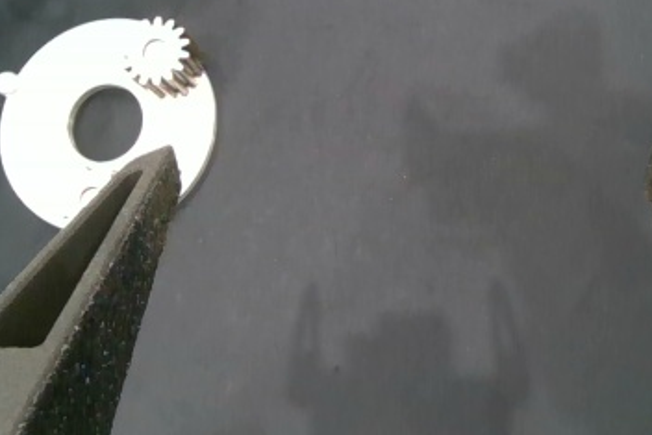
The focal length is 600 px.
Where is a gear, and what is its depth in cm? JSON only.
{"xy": [165, 69], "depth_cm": 36.8}
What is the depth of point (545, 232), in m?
0.346
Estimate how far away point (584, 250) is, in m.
0.343
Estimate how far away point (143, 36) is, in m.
0.379
